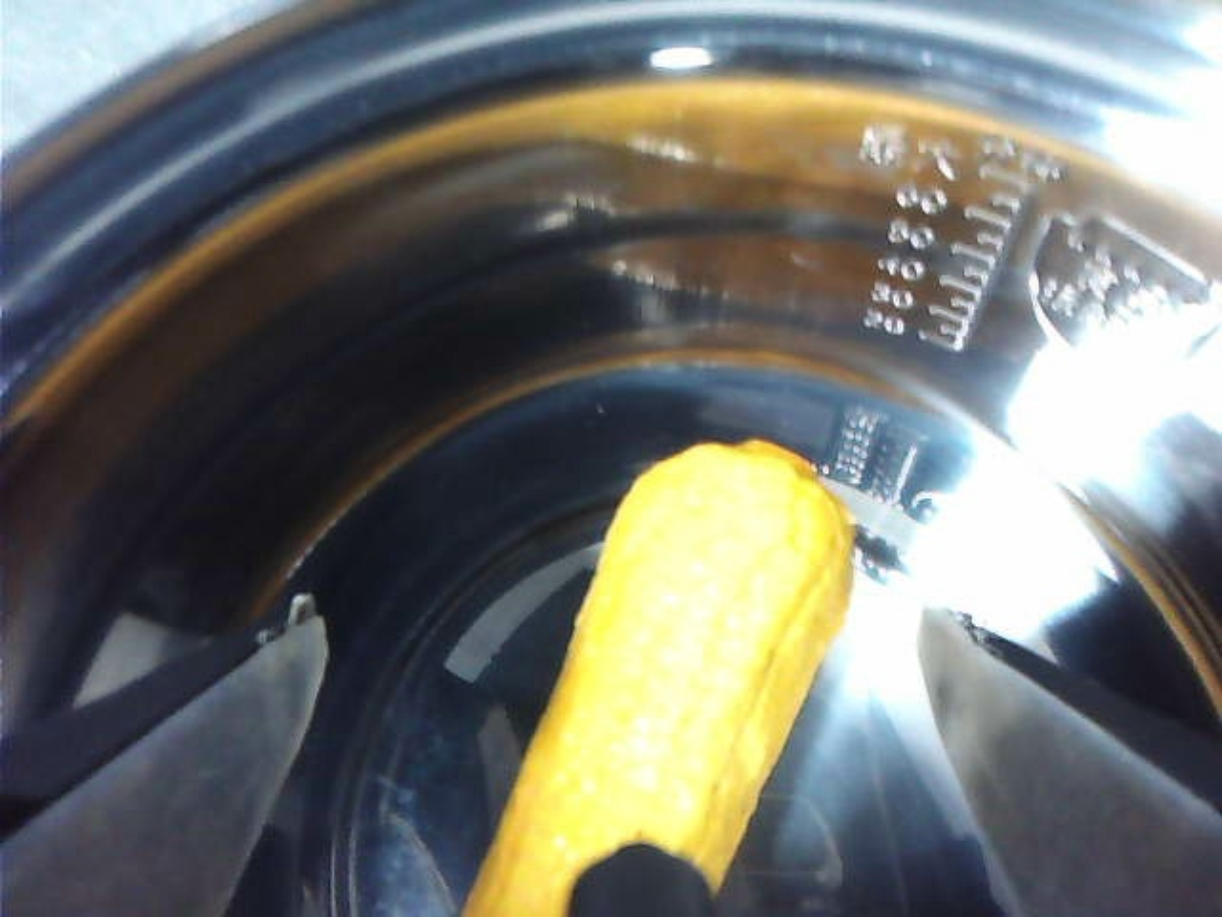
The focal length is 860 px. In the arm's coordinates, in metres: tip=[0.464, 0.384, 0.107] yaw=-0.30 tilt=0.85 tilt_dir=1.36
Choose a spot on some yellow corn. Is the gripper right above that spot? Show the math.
Yellow corn: at (711, 616)
Where the gripper would land: (625, 622)
Gap right in the picture ~ 0.013 m
Gap up in the picture ~ -0.001 m
Picture right, in the arm's axes = (cos(yaw), sin(yaw)) = (cos(-0.30), sin(-0.30)) = (0.955, -0.296)
Picture up, in the arm's axes = (-sin(yaw), cos(yaw)) = (0.296, 0.955)
Move = gap right * picture right + gap up * picture up = 0.013 * (0.955, -0.296) + (-0.001) * (0.296, 0.955) = (0.012, -0.005) m
Target = tip + move = (0.464, 0.384) + (0.012, -0.005) = (0.476, 0.379) m
Length of the move = sqrt(0.012**2 + (-0.005)**2) = 0.013 m
Lined up (within 0.02 m)? 0.013 < 0.02, so yes
